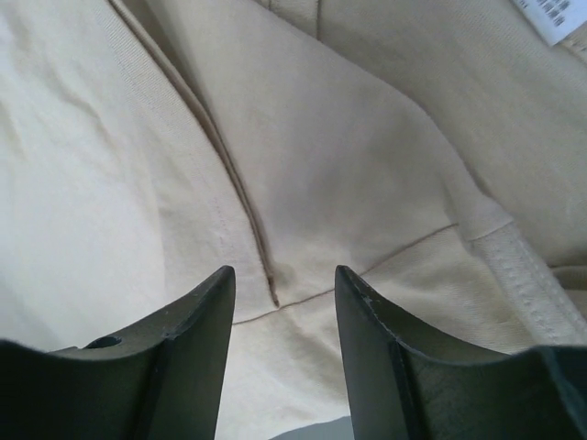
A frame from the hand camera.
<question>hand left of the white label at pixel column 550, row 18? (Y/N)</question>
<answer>Y</answer>
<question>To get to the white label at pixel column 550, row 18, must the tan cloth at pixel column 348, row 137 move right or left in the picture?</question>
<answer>right</answer>
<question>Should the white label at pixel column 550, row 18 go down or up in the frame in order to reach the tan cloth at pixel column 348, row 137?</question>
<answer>down</answer>
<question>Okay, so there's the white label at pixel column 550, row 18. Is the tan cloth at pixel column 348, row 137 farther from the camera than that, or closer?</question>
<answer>farther</answer>
